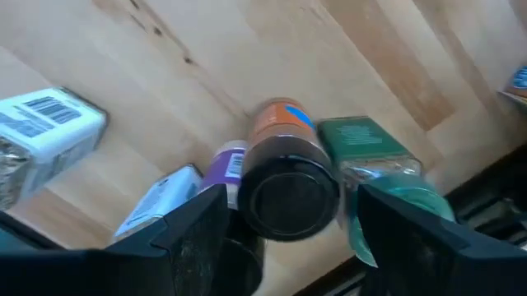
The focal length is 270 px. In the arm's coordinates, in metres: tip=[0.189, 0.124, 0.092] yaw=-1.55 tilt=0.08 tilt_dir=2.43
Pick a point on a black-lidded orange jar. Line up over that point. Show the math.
Black-lidded orange jar: pixel (288, 191)
Going straight down, the gripper lands at: (294, 192)
Gap right in the image ~ -0.002 m
Gap up in the image ~ 0.001 m
Image right, in the arm's axes = (cos(yaw), sin(yaw)) = (cos(-1.55), sin(-1.55)) = (0.021, -1.000)
Image up, in the arm's axes = (-sin(yaw), cos(yaw)) = (1.000, 0.021)
Move = gap right * image right + gap up * image up = -0.002 * (0.021, -1.000) + 0.001 * (1.000, 0.021) = (0.001, 0.002) m
Goal = tip + move = (0.189, 0.124) + (0.001, 0.002) = (0.190, 0.126) m
Distance to move = sqrt(0.001**2 + 0.002**2) = 0.002 m
Lined up already (within 0.02 m)? 0.002 < 0.02, so yes
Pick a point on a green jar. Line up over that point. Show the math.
Green jar: pixel (362, 148)
Going straight down, the gripper lands at: (294, 192)
Gap right in the image ~ 0.039 m
Gap up in the image ~ 0.001 m
Image right, in the arm's axes = (cos(yaw), sin(yaw)) = (cos(-1.55), sin(-1.55)) = (0.021, -1.000)
Image up, in the arm's axes = (-sin(yaw), cos(yaw)) = (1.000, 0.021)
Move = gap right * image right + gap up * image up = 0.039 * (0.021, -1.000) + 0.001 * (1.000, 0.021) = (0.002, -0.039) m
Goal = tip + move = (0.189, 0.124) + (0.002, -0.039) = (0.191, 0.085) m
Distance to move = sqrt(0.002**2 + (-0.039)**2) = 0.039 m
Lined up already (within 0.02 m)? 0.039 >= 0.02, so no
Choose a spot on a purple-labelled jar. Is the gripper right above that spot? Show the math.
Purple-labelled jar: pixel (231, 161)
Going straight down, the gripper lands at: (294, 192)
Gap right in the image ~ -0.038 m
Gap up in the image ~ -0.017 m (measured parallel to the ground, though from here the point appears above the landing spot)
Image right, in the arm's axes = (cos(yaw), sin(yaw)) = (cos(-1.55), sin(-1.55)) = (0.021, -1.000)
Image up, in the arm's axes = (-sin(yaw), cos(yaw)) = (1.000, 0.021)
Move = gap right * image right + gap up * image up = -0.038 * (0.021, -1.000) + (-0.017) * (1.000, 0.021) = (-0.018, 0.038) m
Goal = tip + move = (0.189, 0.124) + (-0.018, 0.038) = (0.171, 0.162) m
Distance to move = sqrt((-0.018)**2 + 0.038**2) = 0.042 m
Lined up (within 0.02 m)? 0.042 >= 0.02, so no
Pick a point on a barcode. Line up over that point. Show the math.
Barcode: pixel (52, 109)
Going straight down, the gripper lands at: (294, 192)
Gap right in the image ~ -0.155 m
Gap up in the image ~ 0.015 m
Image right, in the arm's axes = (cos(yaw), sin(yaw)) = (cos(-1.55), sin(-1.55)) = (0.021, -1.000)
Image up, in the arm's axes = (-sin(yaw), cos(yaw)) = (1.000, 0.021)
Move = gap right * image right + gap up * image up = -0.155 * (0.021, -1.000) + 0.015 * (1.000, 0.021) = (0.012, 0.155) m
Goal = tip + move = (0.189, 0.124) + (0.012, 0.155) = (0.201, 0.279) m
Distance to move = sqrt(0.012**2 + 0.155**2) = 0.155 m
Lined up already (within 0.02 m)? 0.155 >= 0.02, so no
